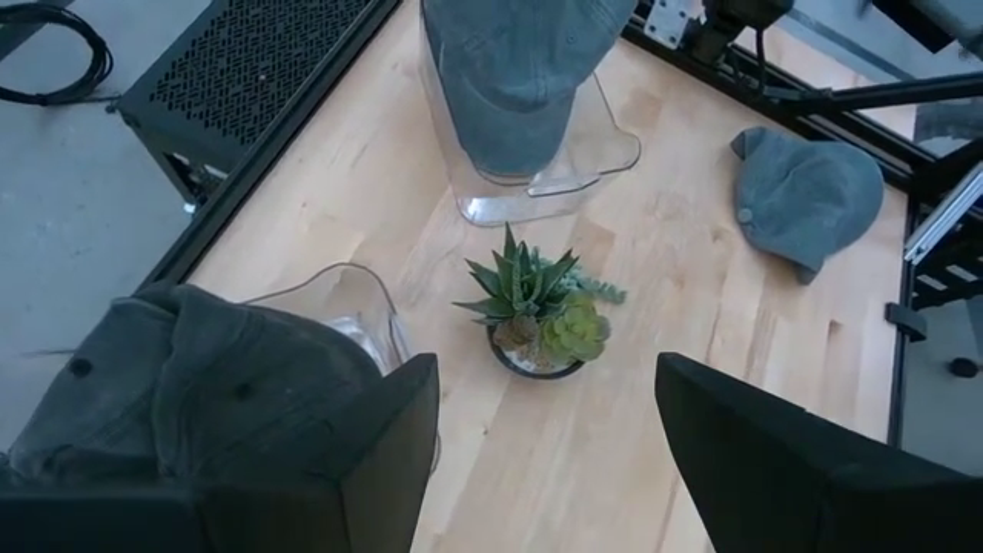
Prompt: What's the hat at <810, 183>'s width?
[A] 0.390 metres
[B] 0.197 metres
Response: [B] 0.197 metres

